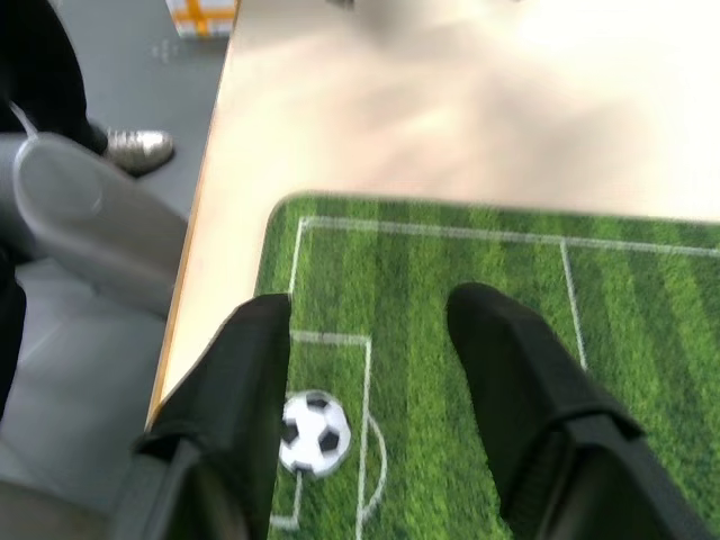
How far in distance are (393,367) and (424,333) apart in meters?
0.017

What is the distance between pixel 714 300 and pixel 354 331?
0.139 meters

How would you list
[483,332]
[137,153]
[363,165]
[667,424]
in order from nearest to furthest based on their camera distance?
[483,332] < [667,424] < [363,165] < [137,153]

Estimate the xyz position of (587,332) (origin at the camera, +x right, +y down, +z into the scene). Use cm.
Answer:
(8.6, 2.3, 16.1)

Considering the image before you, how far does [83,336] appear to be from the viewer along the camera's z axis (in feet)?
2.664

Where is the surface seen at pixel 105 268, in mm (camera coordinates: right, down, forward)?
(-200, -1, 356)

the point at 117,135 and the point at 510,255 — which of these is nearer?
the point at 510,255

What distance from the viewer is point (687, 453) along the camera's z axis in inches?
5.63

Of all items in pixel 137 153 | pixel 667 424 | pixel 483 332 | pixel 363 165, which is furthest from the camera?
pixel 137 153

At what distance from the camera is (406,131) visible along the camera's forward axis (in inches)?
8.51

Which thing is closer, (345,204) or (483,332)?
(483,332)

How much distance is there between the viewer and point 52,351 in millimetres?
805

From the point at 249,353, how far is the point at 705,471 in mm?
158

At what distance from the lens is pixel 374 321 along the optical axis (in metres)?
0.162

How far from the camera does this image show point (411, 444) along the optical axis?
141 millimetres

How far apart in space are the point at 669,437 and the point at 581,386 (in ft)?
0.384

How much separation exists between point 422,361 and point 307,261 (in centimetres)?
5.6

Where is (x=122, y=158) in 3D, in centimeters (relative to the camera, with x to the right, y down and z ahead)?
(-46.1, -22.2, 87.6)

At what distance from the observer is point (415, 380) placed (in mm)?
152

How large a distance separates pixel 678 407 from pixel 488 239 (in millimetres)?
87

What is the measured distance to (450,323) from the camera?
0.336 ft

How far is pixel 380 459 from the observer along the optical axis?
13.9 cm

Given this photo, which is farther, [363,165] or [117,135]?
[117,135]
